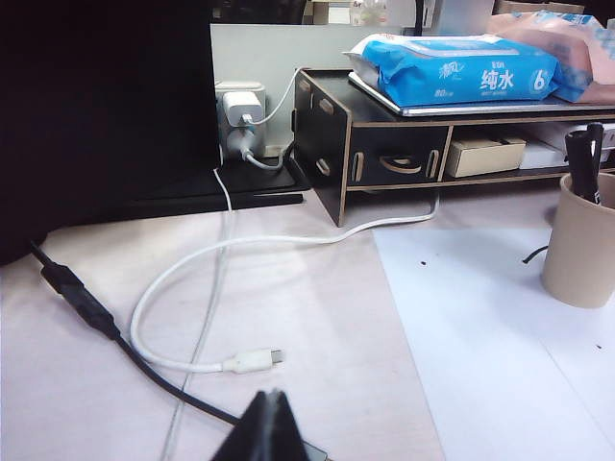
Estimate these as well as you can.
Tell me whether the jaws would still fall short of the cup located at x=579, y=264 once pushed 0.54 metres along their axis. no
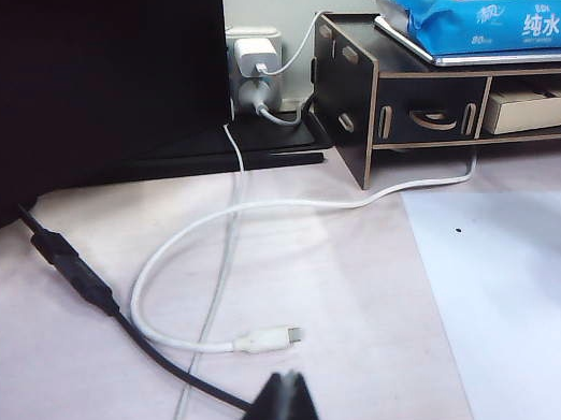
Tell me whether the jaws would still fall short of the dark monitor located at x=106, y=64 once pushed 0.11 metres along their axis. yes
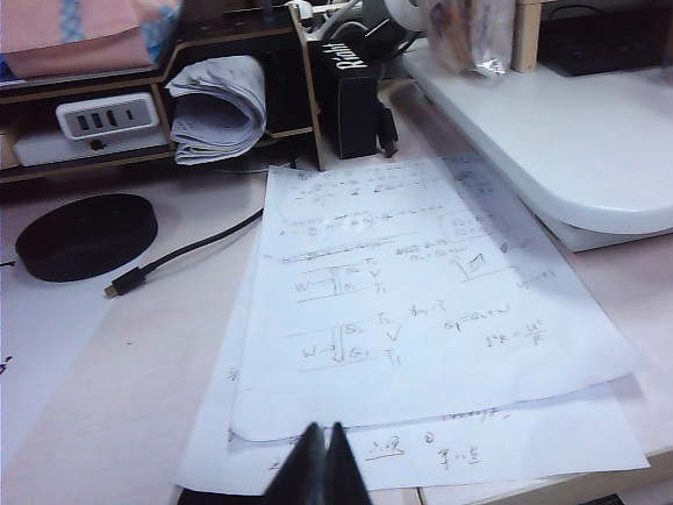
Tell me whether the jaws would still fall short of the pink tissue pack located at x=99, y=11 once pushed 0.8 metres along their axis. no
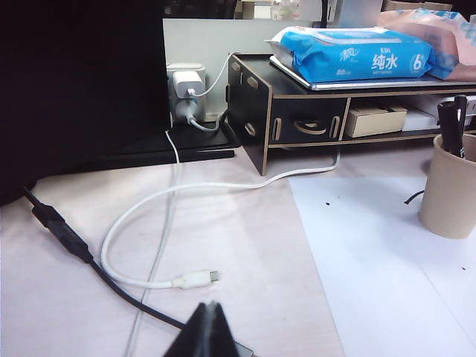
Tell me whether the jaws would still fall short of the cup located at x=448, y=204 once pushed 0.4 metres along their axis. no
